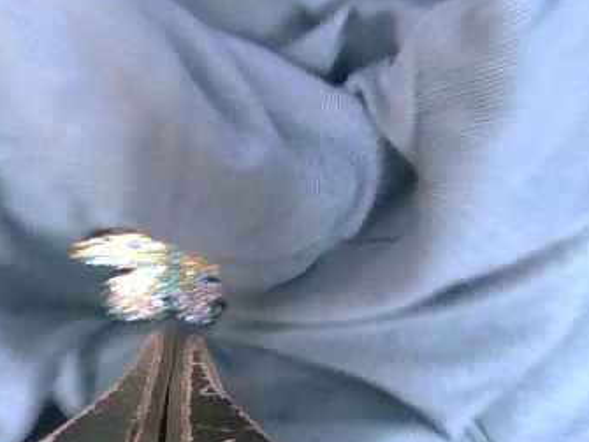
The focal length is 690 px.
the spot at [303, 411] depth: 16.2 cm.
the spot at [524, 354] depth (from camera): 16.1 cm.
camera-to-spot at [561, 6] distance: 12.9 cm.
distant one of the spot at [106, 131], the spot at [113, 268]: The spot at [113, 268].
